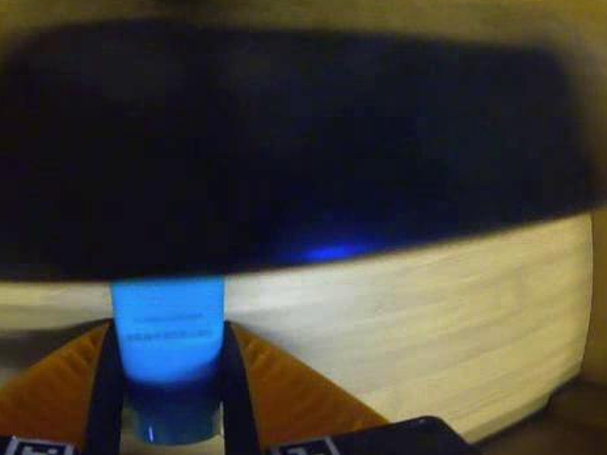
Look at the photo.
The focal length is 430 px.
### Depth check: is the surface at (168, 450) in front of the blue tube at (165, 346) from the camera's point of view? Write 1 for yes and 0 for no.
0

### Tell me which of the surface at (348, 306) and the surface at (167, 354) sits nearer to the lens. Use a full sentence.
Comparing the surface at (348, 306) with the surface at (167, 354), the nearer to the camera is the surface at (167, 354).

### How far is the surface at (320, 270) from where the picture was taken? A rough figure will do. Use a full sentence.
The surface at (320, 270) appears at a camera distance of 6 in.

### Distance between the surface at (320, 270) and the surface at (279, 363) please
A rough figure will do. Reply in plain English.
Straight-line distance, the surface at (320, 270) to the surface at (279, 363): 2 in.

